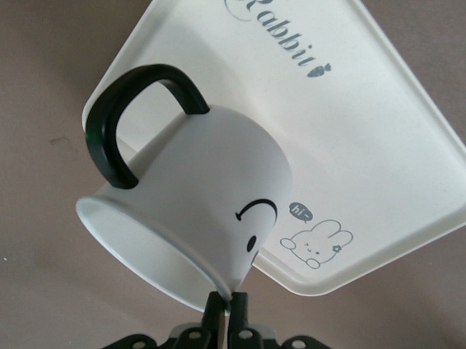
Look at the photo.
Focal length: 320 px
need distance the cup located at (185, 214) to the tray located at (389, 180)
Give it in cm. Just about 21.0 cm.
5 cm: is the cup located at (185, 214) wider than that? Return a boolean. True
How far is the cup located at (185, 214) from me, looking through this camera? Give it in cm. Its depth is about 13.2 cm.
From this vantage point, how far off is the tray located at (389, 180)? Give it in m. Depth: 0.278 m.
